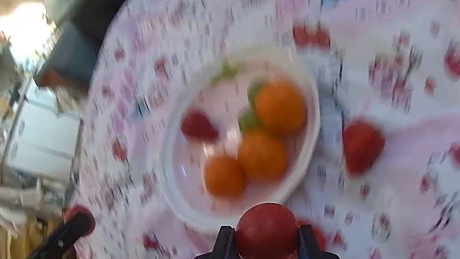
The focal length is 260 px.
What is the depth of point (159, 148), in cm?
32.6
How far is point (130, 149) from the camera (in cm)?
35.1
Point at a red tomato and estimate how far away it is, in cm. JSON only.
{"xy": [267, 236], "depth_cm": 11.0}
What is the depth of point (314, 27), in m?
0.221
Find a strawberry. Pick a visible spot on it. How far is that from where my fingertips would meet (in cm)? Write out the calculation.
Where the fingertips would meet: at (268, 238), depth: about 12.9 cm
Strawberry: at (361, 146), depth: about 16.5 cm
Ahead = object depth - fingertip depth = 16.5 - 12.9 = 3.6 cm
Right of the fingertips: about 6.3 cm
Down from the fingertips: about -5.1 cm
Straight-line distance = sqrt(ahead^2 + right^2 + down^2) = sqrt(3.6^2 + 6.3^2 + (-5.1)^2) = 8.9 cm
